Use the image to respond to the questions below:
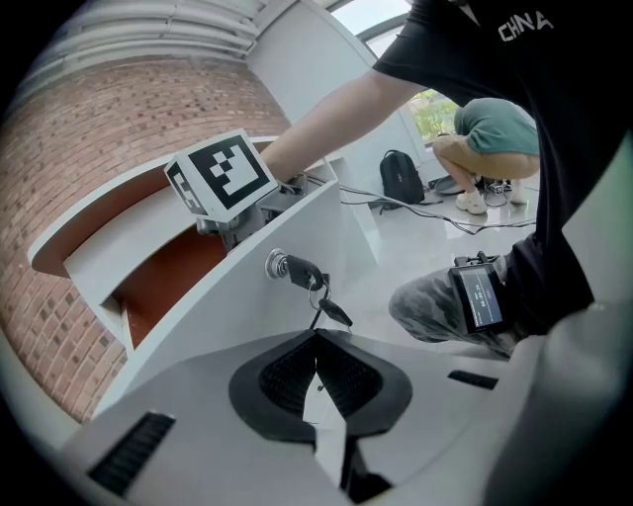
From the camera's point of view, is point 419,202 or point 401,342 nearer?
point 401,342

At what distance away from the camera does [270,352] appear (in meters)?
0.07

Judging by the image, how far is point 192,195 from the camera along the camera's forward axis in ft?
0.29

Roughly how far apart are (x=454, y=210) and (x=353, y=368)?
52.68 inches

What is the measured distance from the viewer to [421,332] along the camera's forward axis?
265 mm

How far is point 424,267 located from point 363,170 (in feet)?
4.49

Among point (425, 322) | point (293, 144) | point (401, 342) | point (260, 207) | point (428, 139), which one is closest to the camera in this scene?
point (260, 207)

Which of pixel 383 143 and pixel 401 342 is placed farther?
pixel 383 143

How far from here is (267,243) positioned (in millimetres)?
90

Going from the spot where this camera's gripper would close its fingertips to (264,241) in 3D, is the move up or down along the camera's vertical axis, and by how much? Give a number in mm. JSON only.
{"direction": "up", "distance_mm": 61}

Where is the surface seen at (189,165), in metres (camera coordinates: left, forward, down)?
(0.088, 0.076, -0.062)

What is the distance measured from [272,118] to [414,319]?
196.9cm

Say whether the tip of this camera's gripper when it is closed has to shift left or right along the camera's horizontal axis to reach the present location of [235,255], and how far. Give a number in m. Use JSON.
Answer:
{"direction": "left", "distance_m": 0.052}

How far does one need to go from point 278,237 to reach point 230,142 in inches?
3.61

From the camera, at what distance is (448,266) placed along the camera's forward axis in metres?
0.60

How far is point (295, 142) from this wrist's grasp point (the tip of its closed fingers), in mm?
216

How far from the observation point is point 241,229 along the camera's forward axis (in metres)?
0.14

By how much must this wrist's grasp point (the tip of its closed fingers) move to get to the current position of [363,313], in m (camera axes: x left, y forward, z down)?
(-0.216, 0.564, 0.233)

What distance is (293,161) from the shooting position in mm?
186

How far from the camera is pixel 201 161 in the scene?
82 mm

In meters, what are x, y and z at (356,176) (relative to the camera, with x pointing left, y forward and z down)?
(-0.474, 1.639, -0.932)

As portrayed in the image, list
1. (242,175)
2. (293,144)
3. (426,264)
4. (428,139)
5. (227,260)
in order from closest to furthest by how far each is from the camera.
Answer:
(227,260) → (242,175) → (293,144) → (426,264) → (428,139)

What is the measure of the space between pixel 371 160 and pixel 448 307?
68.92 inches

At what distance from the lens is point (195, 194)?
85mm

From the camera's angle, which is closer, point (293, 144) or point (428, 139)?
point (293, 144)

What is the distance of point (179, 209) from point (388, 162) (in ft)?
4.95

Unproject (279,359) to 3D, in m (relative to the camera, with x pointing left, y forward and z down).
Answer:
(0.020, 0.068, 0.055)
